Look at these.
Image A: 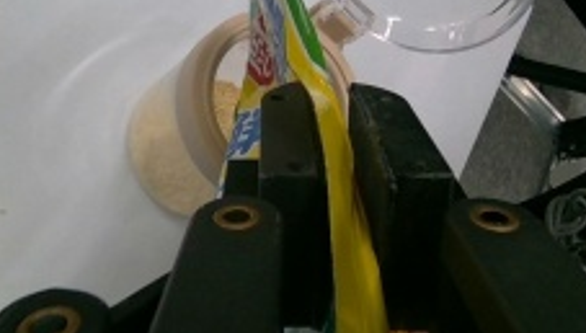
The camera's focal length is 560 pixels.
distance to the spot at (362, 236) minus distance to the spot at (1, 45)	-6.7 inches
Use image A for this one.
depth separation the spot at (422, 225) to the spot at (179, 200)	7.6 inches
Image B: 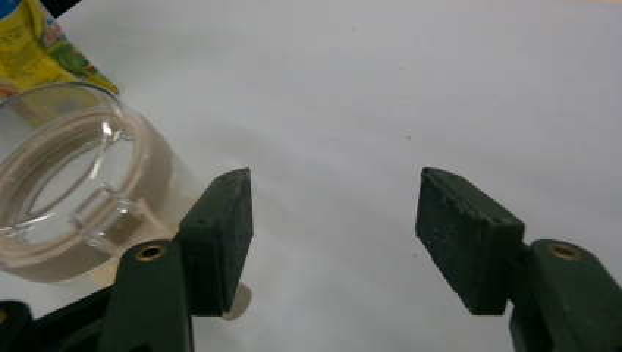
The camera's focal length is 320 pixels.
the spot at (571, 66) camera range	8.9 inches
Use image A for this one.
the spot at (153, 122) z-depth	11.1 inches
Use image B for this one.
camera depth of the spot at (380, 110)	9.5 inches
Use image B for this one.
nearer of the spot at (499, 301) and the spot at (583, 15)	the spot at (499, 301)
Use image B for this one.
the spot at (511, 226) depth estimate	2.7 inches
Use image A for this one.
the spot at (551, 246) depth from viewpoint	2.7 inches
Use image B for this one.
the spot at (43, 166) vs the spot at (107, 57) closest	the spot at (43, 166)
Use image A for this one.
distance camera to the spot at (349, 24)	9.5 inches
